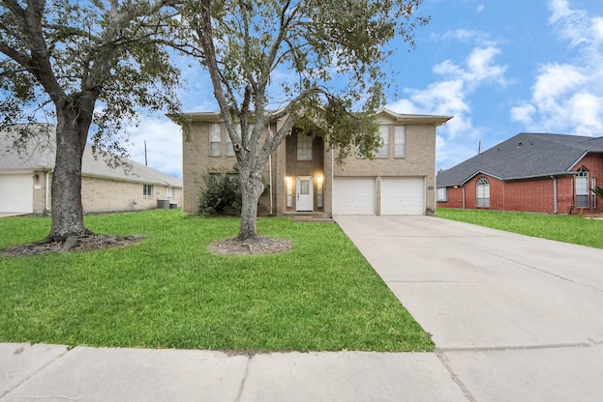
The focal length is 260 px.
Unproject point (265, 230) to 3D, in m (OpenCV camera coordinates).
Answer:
(-1.23, 1.02, 9.08)

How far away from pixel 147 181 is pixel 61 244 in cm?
1817

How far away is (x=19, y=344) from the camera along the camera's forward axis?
260cm

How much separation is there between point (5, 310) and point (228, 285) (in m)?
2.61

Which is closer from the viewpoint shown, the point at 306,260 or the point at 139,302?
the point at 139,302

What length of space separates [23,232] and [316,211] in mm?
11812

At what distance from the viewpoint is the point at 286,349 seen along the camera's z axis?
7.93 feet

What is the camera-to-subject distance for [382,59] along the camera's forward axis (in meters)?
7.54

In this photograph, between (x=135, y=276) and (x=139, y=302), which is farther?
(x=135, y=276)

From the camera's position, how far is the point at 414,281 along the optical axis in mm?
4218

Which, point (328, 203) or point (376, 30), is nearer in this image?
point (376, 30)

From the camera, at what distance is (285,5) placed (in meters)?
6.70

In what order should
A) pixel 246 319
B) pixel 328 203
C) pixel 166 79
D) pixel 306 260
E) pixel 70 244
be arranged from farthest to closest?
pixel 328 203, pixel 166 79, pixel 70 244, pixel 306 260, pixel 246 319

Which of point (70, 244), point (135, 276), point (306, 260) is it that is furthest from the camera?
point (70, 244)

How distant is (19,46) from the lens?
6.60 m

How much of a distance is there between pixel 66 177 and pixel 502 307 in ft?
31.3

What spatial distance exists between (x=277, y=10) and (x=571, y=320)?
8272mm

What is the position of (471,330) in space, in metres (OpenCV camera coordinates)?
(1.81, 1.38, 2.76)

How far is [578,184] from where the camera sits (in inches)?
626

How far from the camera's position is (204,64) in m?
7.80

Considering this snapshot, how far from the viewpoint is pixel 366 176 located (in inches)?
573

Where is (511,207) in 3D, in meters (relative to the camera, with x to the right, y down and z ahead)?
(15.58, 0.46, 19.22)

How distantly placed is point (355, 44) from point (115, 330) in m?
7.73
